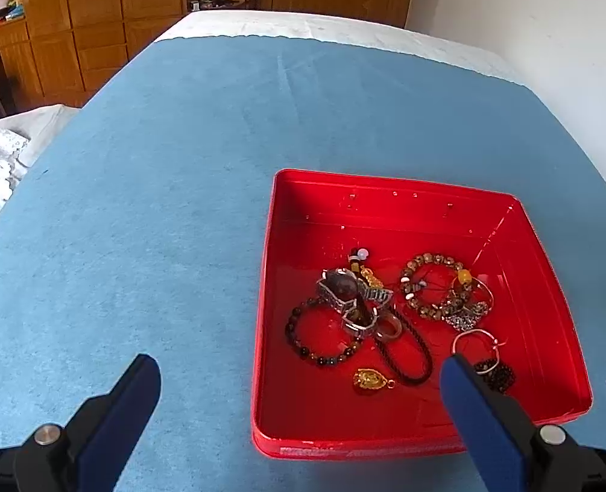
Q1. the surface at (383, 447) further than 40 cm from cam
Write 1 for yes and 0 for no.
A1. 0

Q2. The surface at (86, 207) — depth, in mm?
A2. 381

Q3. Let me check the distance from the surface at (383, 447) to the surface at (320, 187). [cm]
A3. 23.9

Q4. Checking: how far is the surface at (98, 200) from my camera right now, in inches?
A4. 15.3

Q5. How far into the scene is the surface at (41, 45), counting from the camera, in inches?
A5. 64.9

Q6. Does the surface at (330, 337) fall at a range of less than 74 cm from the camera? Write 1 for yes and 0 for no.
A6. 1

